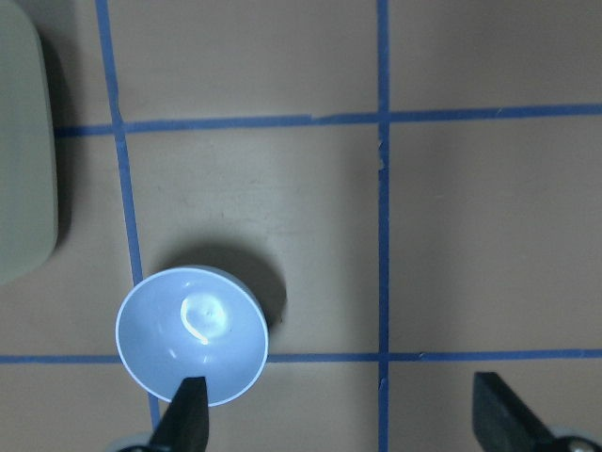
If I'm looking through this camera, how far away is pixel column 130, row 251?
427 mm
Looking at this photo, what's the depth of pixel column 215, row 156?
400 mm
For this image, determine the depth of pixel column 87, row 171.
408 mm
